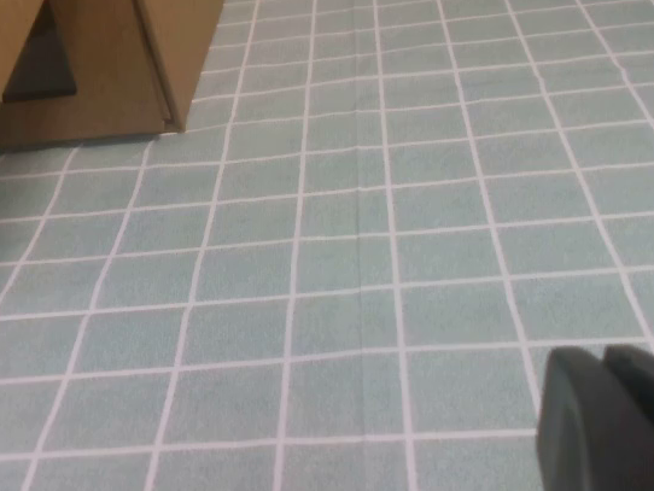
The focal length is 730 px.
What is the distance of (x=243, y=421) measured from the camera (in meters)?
0.275

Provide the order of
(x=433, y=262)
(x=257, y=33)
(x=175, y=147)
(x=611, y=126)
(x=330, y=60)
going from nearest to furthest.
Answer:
(x=433, y=262)
(x=611, y=126)
(x=175, y=147)
(x=330, y=60)
(x=257, y=33)

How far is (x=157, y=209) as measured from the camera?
1.278ft

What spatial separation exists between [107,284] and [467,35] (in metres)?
0.298

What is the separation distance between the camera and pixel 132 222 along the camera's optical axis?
38.3 centimetres

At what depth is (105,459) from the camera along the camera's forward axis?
27.1 cm

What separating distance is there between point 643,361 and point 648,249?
0.234 m

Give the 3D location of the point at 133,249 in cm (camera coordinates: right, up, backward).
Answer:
(-9.7, -0.2, -36.5)

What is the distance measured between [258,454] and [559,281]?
145mm

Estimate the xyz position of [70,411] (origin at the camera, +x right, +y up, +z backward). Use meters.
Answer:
(-0.102, -0.067, -0.290)

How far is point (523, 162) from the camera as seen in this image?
38.1cm

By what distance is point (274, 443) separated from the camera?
0.872 feet

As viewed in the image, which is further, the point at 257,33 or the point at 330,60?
the point at 257,33

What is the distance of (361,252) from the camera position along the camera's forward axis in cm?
34.2

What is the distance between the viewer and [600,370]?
102mm

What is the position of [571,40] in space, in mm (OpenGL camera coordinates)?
(157, 132, -478)

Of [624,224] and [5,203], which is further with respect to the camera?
[5,203]

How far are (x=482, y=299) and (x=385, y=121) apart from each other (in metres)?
0.158

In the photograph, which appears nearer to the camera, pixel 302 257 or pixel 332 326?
pixel 332 326

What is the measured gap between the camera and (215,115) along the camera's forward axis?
459 millimetres

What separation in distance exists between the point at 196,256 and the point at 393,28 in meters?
0.259

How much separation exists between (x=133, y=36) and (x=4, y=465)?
0.770ft

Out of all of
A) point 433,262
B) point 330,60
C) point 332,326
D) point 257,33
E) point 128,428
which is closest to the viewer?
point 128,428
